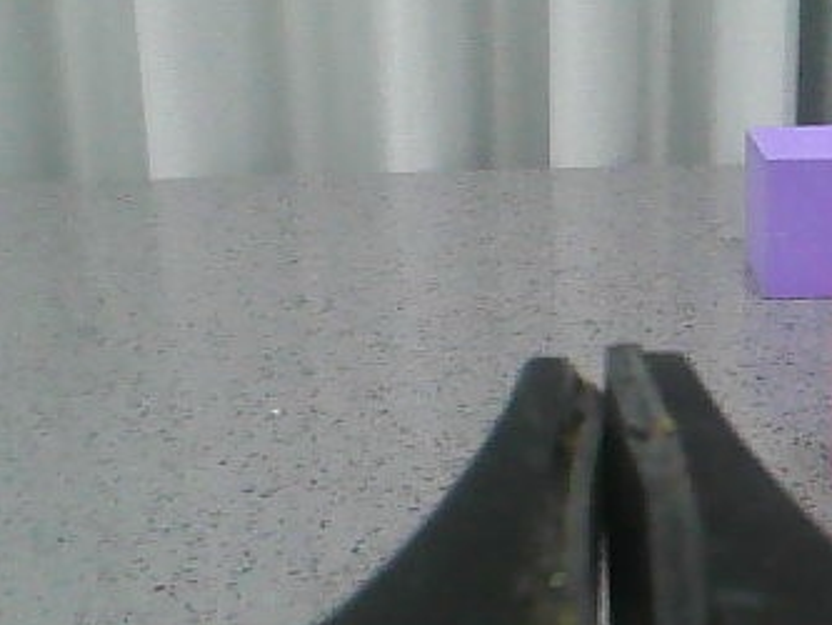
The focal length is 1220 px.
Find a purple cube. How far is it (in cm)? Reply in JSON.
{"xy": [828, 186], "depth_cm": 49.2}
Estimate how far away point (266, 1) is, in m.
0.71
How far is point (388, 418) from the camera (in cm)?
40.1
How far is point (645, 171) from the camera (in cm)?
70.6
